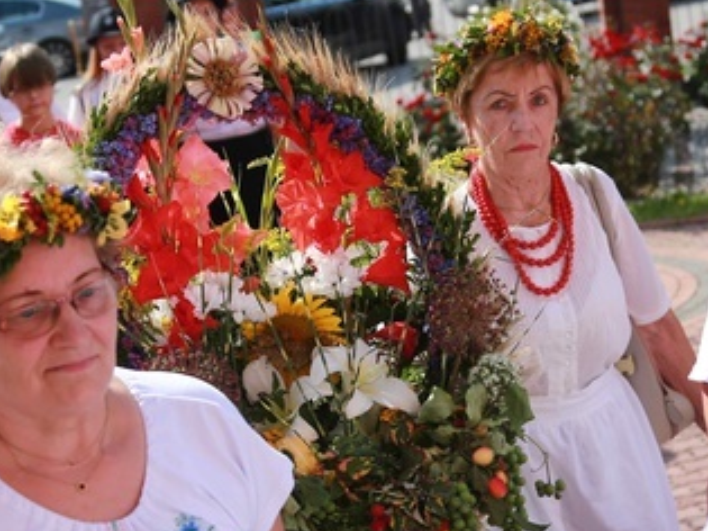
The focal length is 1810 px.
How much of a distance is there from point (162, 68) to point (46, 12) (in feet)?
90.7

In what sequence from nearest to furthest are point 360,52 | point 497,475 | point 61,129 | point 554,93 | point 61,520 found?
1. point 61,520
2. point 497,475
3. point 554,93
4. point 61,129
5. point 360,52

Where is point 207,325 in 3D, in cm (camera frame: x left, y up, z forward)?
(32, -13, 402)

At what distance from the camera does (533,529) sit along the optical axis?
4023mm

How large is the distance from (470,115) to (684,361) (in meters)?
0.93

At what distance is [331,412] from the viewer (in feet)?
12.9

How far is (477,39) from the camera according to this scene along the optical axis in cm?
501

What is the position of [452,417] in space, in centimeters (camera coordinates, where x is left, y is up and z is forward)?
(-22, -33, 396)

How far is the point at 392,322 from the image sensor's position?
13.6ft

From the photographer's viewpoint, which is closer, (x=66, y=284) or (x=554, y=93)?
(x=66, y=284)

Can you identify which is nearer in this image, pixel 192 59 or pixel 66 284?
pixel 66 284

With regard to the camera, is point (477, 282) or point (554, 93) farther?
point (554, 93)

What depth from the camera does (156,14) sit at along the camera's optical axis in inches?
711

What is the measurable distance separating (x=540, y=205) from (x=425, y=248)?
0.97 metres

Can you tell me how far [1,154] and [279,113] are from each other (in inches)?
44.3

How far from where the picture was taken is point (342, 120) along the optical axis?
4126mm

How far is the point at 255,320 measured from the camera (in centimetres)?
403

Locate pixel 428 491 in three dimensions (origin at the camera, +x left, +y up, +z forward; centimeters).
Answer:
(-16, -48, 385)

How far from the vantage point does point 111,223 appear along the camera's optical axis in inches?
121

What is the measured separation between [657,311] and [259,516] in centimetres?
220

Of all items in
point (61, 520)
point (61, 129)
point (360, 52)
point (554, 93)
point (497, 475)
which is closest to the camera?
point (61, 520)

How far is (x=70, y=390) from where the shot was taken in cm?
291

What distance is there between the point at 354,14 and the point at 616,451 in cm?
1910
